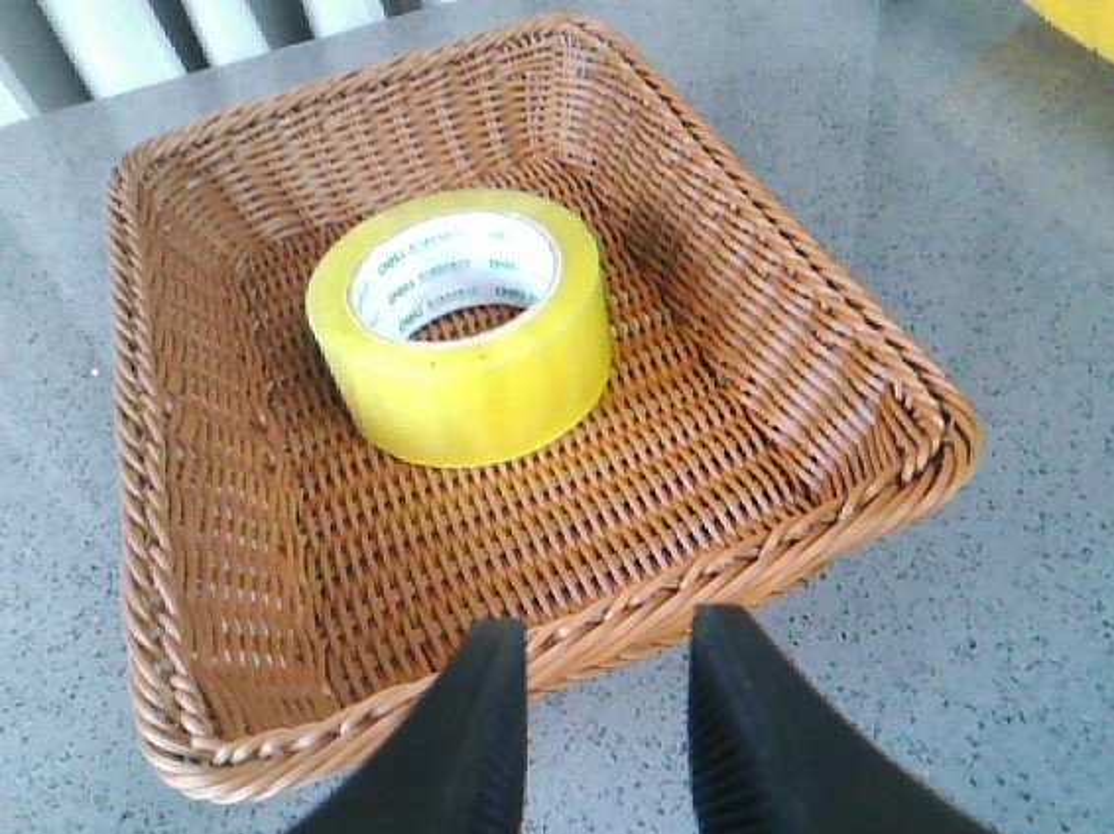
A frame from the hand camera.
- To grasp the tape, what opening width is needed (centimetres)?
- 10.0 cm
